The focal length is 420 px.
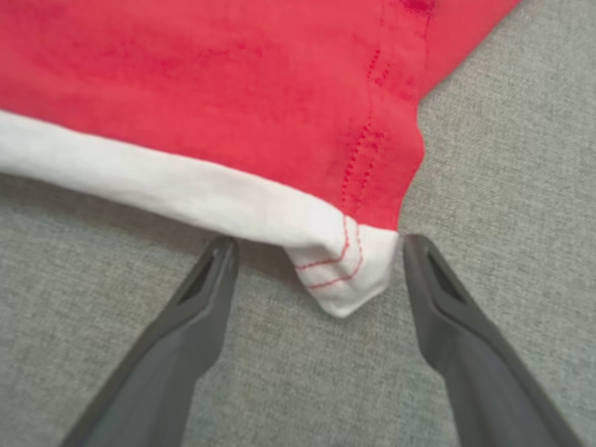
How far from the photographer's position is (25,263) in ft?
0.374

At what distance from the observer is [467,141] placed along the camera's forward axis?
0.453ft

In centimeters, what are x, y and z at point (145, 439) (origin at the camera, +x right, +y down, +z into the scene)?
(-2.3, 3.2, 6.1)

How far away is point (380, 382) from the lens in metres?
0.110

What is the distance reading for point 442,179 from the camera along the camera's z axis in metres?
0.131

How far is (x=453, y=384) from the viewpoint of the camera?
3.02 inches

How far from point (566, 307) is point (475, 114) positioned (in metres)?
0.069

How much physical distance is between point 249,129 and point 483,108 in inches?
3.52

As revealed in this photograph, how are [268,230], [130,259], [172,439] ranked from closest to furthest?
[172,439] < [268,230] < [130,259]

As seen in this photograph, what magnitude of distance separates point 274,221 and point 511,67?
4.77 inches

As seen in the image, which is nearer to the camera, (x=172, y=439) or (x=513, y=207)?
(x=172, y=439)

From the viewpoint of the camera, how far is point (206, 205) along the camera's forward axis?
0.096 meters

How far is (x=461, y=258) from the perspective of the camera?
0.122 metres

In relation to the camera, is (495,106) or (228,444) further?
(495,106)

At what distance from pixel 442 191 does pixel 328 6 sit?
0.071m

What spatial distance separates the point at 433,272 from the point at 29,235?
10.8 cm

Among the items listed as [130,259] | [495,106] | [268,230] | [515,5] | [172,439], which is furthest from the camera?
[515,5]

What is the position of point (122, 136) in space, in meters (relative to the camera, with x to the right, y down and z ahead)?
(-0.041, -0.020, 0.097)

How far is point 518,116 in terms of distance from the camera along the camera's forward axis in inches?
5.70

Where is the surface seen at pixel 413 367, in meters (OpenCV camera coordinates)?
(0.031, 0.039, 0.112)

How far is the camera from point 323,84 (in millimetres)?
111

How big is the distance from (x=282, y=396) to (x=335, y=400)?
14 millimetres

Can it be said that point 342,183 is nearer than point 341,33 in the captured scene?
Yes
